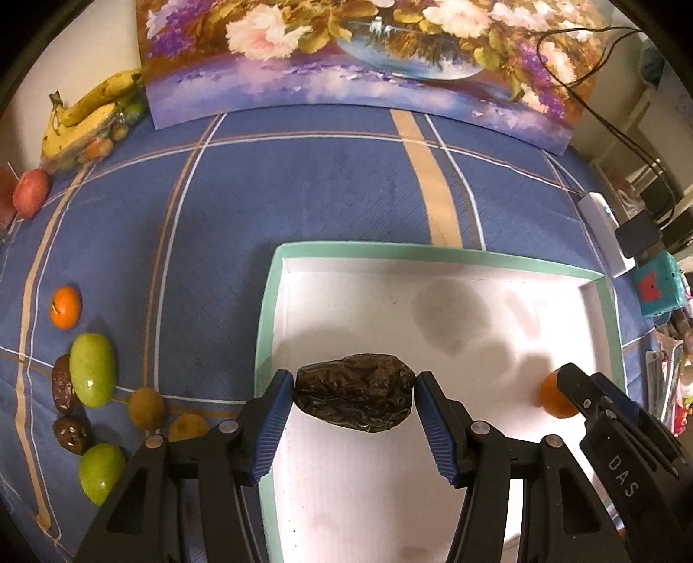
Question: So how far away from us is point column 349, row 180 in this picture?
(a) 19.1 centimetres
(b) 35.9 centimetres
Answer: (a)

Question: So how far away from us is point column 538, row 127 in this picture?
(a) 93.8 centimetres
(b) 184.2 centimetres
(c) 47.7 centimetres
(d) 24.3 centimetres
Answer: (d)

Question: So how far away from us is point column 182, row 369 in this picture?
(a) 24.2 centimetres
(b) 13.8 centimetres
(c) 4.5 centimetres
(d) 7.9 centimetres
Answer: (b)

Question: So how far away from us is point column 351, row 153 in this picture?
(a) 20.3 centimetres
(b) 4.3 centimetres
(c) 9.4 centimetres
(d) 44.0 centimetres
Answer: (a)

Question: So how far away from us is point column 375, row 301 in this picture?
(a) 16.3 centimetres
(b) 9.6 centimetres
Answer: (a)

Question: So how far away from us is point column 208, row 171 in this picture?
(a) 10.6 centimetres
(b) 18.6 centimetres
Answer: (b)

